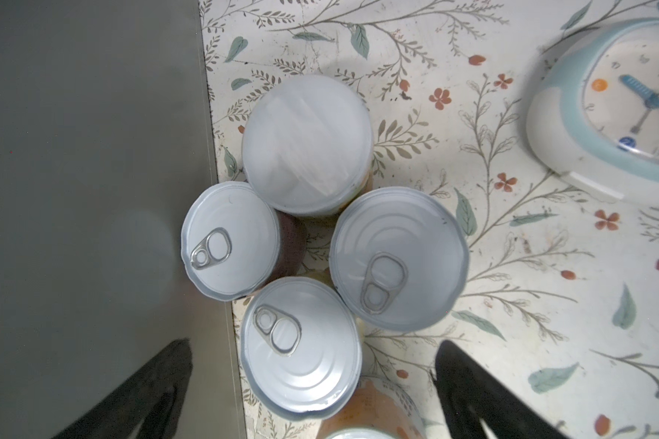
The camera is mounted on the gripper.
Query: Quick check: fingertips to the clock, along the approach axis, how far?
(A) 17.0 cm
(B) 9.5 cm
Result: B
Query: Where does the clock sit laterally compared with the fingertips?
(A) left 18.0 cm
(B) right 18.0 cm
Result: B
